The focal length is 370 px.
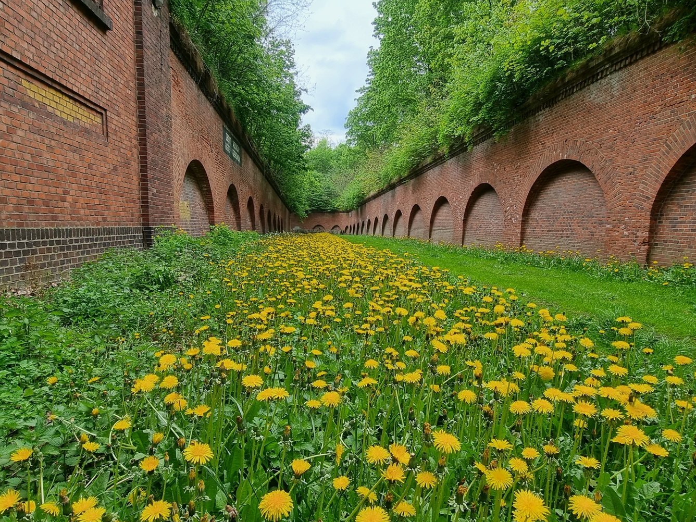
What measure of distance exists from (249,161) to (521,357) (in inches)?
666

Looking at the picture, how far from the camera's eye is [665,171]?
6495 mm

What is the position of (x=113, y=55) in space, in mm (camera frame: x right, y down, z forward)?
(-3729, -3278, 6092)

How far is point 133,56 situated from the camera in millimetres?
6733

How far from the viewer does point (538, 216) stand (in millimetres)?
10477

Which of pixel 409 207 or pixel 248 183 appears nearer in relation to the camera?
pixel 248 183

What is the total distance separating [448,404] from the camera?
6.52 feet

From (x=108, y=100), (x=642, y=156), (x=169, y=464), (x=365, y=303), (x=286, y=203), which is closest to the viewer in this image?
(x=169, y=464)

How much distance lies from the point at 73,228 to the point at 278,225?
25659mm

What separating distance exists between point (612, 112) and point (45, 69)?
9.67 m

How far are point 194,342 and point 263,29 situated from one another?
15.3 meters

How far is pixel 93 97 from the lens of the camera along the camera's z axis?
215 inches

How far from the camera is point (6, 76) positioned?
399 cm

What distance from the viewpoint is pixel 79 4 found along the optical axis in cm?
515

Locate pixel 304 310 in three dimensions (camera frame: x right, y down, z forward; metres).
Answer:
(-0.38, 0.44, 3.34)

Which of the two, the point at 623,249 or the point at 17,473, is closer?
the point at 17,473

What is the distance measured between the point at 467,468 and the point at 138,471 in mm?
1234

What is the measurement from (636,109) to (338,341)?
8078 millimetres

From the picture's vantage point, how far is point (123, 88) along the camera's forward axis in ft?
20.8

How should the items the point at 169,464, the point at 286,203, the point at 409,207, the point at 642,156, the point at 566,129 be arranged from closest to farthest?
the point at 169,464, the point at 642,156, the point at 566,129, the point at 409,207, the point at 286,203

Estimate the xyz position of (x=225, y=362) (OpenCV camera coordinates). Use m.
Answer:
(-0.55, 0.46, 1.70)

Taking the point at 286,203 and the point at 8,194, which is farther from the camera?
the point at 286,203

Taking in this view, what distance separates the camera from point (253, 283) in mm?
4410
